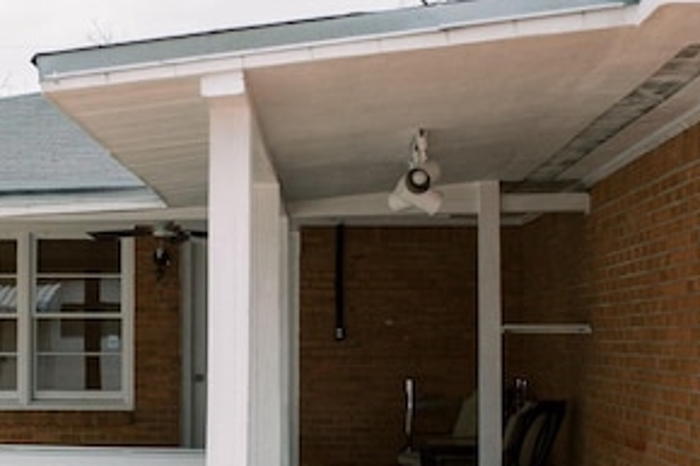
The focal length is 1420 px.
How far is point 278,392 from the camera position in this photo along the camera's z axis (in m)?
7.07

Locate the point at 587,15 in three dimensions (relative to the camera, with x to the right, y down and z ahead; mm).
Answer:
(717, -659, 4420)

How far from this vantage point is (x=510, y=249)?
12080 millimetres

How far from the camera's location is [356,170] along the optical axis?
7.57 metres

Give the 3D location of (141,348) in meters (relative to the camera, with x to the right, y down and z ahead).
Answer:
(-1.73, 0.96, 11.71)

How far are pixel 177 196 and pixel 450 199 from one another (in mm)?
1768

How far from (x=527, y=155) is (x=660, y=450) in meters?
1.71

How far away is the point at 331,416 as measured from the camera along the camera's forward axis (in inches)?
473

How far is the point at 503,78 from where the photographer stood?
17.1ft

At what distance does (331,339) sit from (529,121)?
588 cm

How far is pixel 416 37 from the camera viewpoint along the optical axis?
447 cm

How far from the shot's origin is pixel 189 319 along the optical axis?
1152 centimetres

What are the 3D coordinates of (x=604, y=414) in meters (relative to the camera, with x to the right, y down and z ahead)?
(1.49, 1.07, 8.53)

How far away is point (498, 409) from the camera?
29.1 feet

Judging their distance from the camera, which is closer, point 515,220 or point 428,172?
point 428,172

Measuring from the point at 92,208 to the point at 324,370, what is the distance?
391cm

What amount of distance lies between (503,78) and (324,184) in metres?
2.98

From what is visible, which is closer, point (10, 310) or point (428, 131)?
point (428, 131)

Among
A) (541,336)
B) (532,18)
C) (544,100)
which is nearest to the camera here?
(532,18)

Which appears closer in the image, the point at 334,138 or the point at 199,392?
the point at 334,138

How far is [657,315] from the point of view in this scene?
714cm

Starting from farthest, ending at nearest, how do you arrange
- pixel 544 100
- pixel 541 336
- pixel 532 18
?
pixel 541 336 > pixel 544 100 > pixel 532 18

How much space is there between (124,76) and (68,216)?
188 inches
